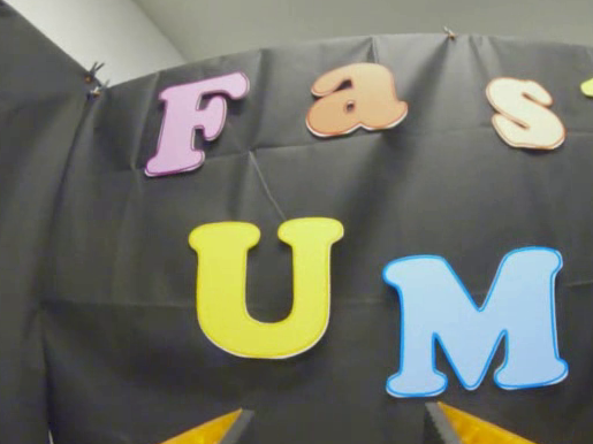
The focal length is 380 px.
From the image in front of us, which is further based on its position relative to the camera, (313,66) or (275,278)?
(313,66)

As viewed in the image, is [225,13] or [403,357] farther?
[225,13]

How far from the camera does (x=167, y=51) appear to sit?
228.5cm

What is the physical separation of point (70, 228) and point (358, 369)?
2.872 feet

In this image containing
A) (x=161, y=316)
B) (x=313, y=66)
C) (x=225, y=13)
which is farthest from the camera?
(x=225, y=13)

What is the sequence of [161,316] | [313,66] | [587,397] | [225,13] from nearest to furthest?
[587,397], [161,316], [313,66], [225,13]

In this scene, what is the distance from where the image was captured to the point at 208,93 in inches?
39.69

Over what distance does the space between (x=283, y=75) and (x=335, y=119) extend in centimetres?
25.4

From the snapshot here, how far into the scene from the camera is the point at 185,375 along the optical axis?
0.736 metres

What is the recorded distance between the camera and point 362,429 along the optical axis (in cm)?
62.5

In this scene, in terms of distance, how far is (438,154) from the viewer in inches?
30.12

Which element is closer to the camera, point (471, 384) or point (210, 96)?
point (471, 384)

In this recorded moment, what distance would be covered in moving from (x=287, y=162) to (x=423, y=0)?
1815 millimetres

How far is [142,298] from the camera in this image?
0.815 metres

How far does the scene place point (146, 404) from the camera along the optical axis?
0.727m

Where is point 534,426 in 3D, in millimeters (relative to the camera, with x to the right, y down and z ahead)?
(486, 474, 527)

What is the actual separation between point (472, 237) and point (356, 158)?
0.327 meters

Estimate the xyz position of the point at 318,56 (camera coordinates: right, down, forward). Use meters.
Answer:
(0.052, -0.555, 0.984)

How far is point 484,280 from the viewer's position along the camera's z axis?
0.647 m

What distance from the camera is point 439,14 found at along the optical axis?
1.836 m

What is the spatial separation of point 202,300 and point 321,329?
277mm

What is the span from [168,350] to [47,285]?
45.2 cm

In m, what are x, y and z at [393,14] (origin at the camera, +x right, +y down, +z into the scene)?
(0.558, -1.509, 1.921)
